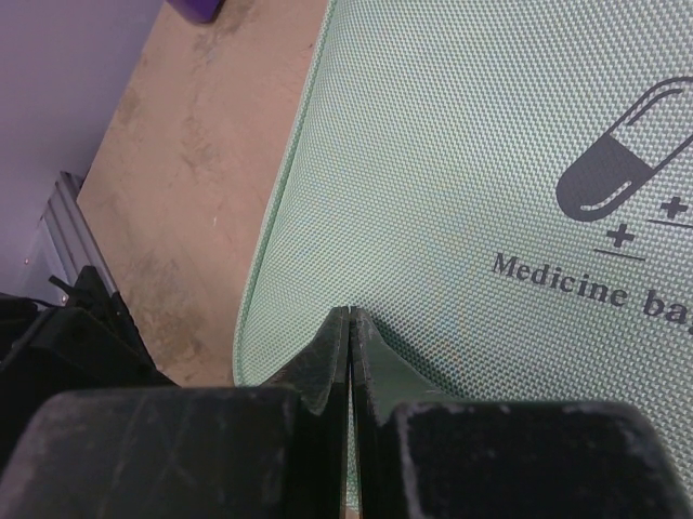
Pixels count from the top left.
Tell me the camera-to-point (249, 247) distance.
about 326 millimetres
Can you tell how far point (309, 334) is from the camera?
about 154 millimetres
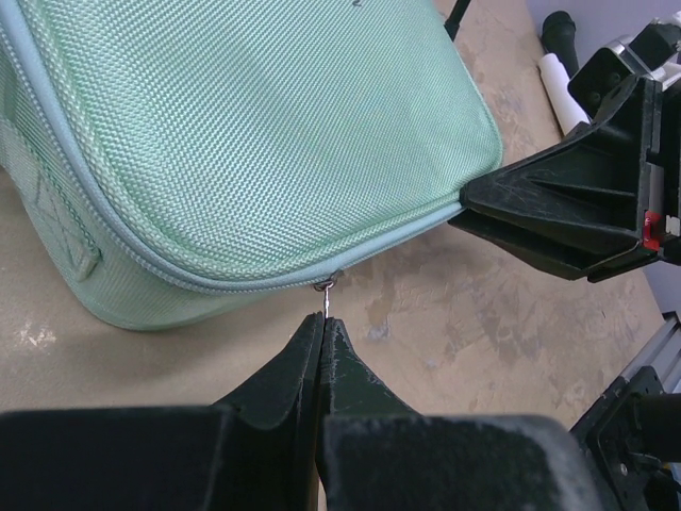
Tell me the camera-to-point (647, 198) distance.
about 195 millimetres
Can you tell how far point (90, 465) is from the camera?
about 30 millimetres
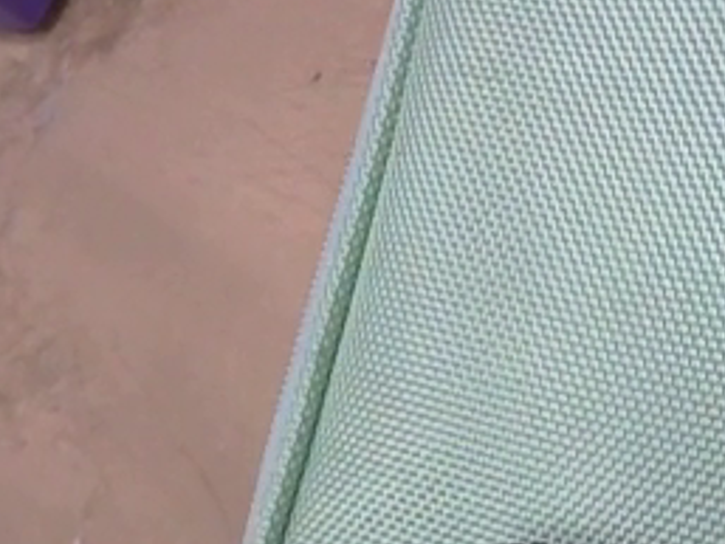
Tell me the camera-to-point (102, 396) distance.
about 360 millimetres
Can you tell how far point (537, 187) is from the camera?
about 154 millimetres
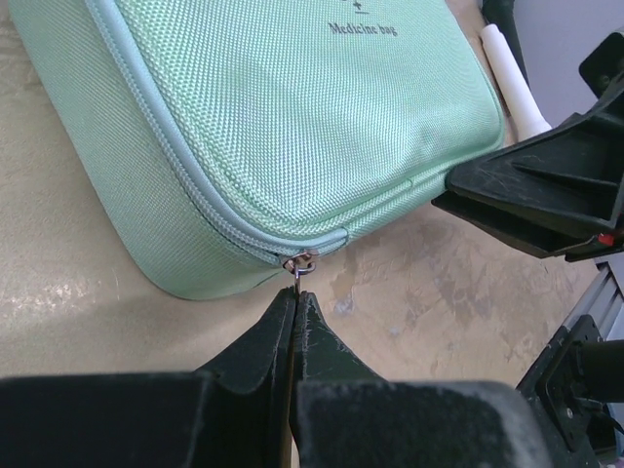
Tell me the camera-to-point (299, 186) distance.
about 132 millimetres
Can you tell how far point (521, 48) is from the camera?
about 635 millimetres
